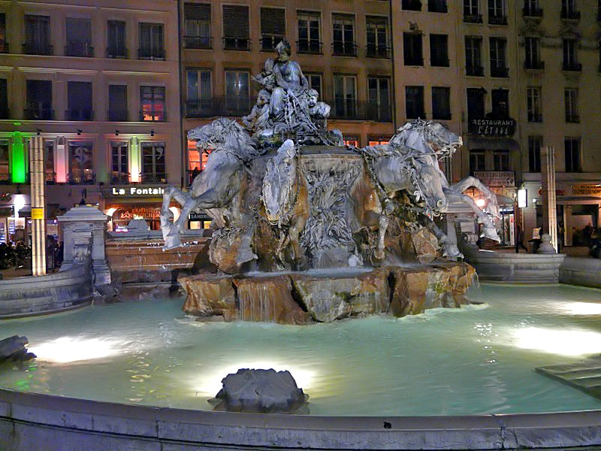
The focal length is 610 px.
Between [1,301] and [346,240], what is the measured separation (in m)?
6.52

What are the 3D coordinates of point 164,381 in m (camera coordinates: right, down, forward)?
(-1.38, 1.58, 6.20)

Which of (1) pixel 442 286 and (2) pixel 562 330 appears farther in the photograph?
(1) pixel 442 286

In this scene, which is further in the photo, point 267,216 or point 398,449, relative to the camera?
point 267,216

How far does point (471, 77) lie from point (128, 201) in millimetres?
22031

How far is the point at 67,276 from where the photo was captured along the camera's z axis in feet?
40.7

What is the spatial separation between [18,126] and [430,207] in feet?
87.1

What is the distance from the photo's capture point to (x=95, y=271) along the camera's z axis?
45.8 feet

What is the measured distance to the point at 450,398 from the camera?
5367mm

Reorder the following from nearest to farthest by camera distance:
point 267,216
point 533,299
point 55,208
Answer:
point 267,216 → point 533,299 → point 55,208

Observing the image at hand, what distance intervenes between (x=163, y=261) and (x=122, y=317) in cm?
376

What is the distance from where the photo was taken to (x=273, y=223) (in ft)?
33.8

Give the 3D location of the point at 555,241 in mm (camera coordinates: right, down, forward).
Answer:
(7548, 478, 18094)

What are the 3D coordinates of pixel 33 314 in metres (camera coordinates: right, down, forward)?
(-4.98, 1.66, 11.40)

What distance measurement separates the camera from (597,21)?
39594mm

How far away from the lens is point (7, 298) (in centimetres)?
1136

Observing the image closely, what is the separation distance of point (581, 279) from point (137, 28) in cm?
2767

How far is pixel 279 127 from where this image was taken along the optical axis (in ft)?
42.3

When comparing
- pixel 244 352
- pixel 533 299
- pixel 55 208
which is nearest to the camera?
pixel 244 352

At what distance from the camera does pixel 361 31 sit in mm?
36688

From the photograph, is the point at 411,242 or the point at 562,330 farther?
the point at 411,242

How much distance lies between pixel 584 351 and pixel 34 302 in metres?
9.50

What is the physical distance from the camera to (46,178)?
3130 cm
